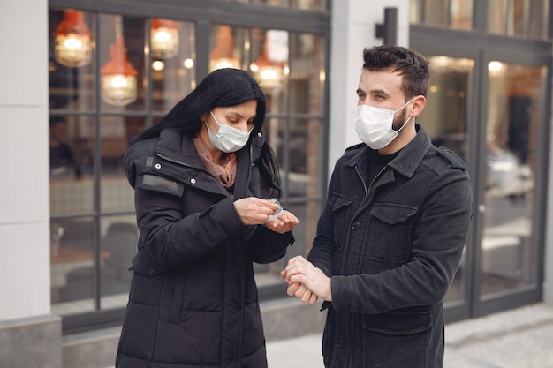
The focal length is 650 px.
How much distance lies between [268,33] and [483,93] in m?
2.22

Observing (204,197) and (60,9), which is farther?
(60,9)

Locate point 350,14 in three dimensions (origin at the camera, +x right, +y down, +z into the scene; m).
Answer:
(0.57, -1.31, 5.06)

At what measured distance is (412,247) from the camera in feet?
7.36

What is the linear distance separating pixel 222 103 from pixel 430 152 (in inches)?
30.6

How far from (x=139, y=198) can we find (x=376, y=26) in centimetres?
337

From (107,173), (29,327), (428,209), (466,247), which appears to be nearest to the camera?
(428,209)

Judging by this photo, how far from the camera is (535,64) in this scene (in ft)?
21.1

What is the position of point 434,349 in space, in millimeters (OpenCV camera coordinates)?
(572, 600, 2371)

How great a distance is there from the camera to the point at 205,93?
242 centimetres

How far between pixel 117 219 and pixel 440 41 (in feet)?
10.5

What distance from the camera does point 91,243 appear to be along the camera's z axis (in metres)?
4.51

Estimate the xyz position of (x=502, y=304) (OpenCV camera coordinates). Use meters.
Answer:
(2.22, 1.18, 6.44)

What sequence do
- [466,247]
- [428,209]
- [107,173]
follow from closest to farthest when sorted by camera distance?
[428,209], [107,173], [466,247]

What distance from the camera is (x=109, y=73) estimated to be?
4551 mm

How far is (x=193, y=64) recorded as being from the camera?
188 inches

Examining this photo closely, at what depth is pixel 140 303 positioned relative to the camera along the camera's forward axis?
2.39m

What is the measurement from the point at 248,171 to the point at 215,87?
0.35m

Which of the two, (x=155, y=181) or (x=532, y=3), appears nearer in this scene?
(x=155, y=181)

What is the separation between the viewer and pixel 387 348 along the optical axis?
90.4 inches

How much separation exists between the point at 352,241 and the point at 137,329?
852 millimetres

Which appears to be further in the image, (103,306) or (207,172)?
(103,306)

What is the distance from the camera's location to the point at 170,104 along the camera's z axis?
480cm
